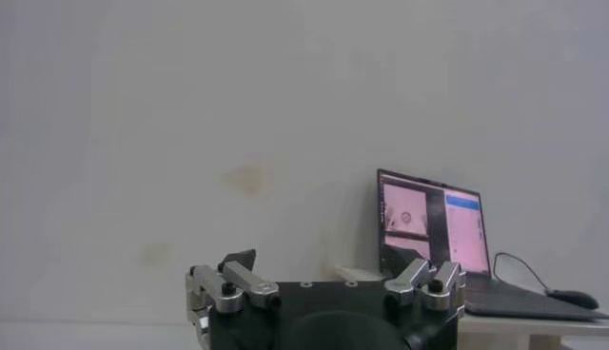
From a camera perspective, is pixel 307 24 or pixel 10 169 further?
pixel 307 24

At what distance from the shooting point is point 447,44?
94.3 centimetres

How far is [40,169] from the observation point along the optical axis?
58.4 cm

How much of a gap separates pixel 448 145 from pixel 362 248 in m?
0.415

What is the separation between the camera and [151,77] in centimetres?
65.7

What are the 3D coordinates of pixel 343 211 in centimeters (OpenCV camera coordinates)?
(9.1, 7.8, 79.7)

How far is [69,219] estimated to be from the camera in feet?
1.941

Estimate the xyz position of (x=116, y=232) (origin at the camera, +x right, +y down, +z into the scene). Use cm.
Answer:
(-37.7, 10.2, 61.7)

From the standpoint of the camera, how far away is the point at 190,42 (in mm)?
687

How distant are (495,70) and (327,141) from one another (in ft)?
2.152

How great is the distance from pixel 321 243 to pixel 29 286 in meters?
0.576

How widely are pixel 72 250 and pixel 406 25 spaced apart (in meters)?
0.982

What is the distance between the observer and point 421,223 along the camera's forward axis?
2.661 ft

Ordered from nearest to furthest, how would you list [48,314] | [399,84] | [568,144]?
[48,314] → [399,84] → [568,144]

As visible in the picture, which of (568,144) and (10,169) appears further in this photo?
(568,144)

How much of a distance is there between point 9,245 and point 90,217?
130 mm

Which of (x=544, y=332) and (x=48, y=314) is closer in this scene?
(x=544, y=332)

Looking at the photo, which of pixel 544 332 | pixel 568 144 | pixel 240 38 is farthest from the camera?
pixel 568 144

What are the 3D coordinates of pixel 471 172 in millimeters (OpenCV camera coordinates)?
(507, -25, 961)

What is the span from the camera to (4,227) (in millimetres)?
556

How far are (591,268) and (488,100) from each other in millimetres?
750

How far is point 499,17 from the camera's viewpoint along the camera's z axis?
102.3 centimetres

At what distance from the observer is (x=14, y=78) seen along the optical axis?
0.583 metres
